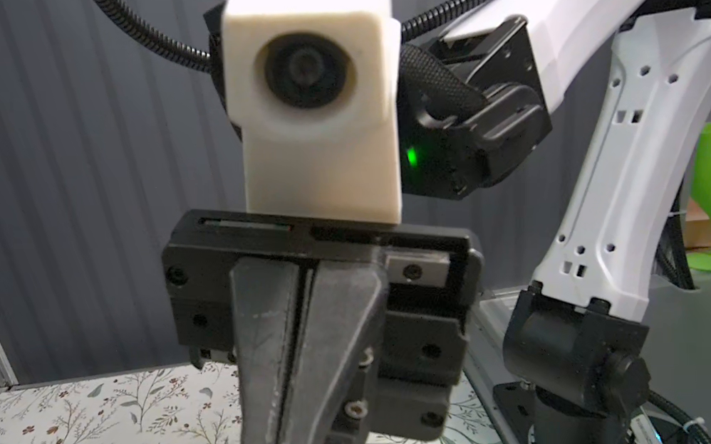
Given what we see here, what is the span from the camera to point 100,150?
0.621m

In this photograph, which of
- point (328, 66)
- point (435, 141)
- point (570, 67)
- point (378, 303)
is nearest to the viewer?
point (328, 66)

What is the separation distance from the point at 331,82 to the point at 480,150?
0.143 meters

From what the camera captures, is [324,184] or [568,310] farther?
[568,310]

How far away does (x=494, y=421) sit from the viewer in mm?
511

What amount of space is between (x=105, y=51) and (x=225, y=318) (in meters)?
0.556

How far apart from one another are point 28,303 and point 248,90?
759mm

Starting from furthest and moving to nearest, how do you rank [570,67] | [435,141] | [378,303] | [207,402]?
[207,402], [570,67], [435,141], [378,303]

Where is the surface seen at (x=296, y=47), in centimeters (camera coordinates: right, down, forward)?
(-1.4, -3.4, 10.7)

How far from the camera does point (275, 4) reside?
101 millimetres

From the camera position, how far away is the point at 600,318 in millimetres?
380

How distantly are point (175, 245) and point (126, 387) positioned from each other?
1.895 ft

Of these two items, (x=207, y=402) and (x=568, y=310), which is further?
(x=207, y=402)

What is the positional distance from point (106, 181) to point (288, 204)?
578 millimetres

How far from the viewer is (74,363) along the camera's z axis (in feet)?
2.317

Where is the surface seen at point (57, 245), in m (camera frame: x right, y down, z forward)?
(-0.450, 0.029, 0.649)

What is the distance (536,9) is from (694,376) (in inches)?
17.48

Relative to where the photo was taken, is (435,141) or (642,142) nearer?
(435,141)

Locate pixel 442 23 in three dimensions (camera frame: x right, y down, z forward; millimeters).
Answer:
(38, -90, 270)

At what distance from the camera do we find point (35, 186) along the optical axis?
621 millimetres

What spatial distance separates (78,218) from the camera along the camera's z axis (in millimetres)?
642

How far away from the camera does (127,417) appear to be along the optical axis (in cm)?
54.9

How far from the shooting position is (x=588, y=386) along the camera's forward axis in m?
0.380
